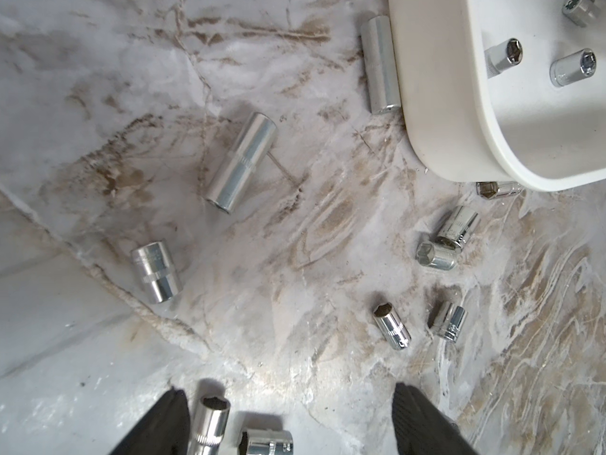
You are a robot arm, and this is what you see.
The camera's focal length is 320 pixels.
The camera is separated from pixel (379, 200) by 201 millimetres.
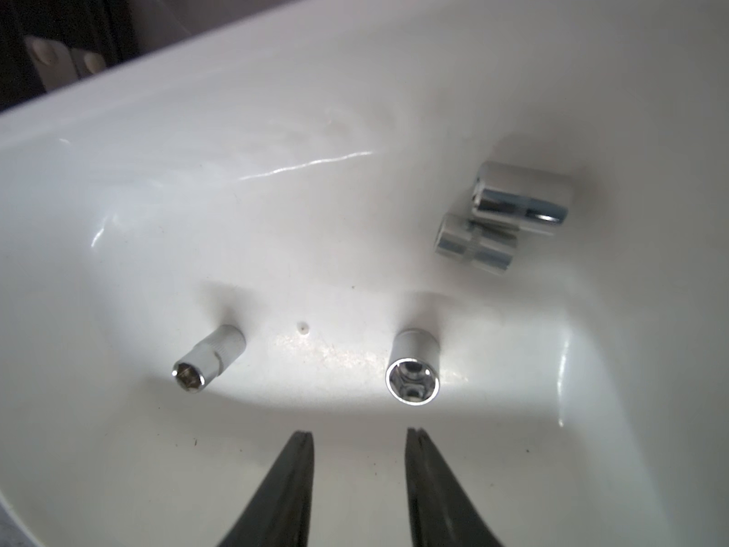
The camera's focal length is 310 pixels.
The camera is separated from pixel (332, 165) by 111 millimetres.
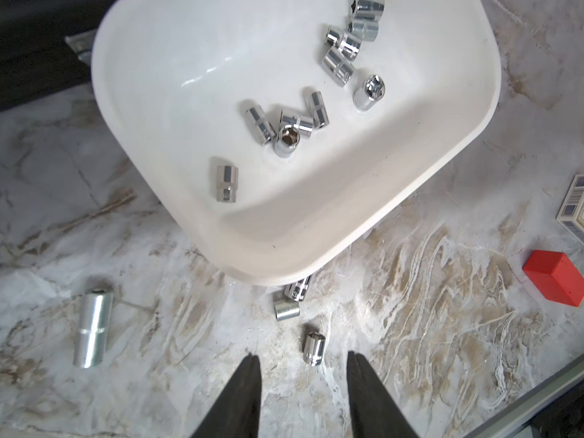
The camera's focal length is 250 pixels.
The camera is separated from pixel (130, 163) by 187 millimetres.
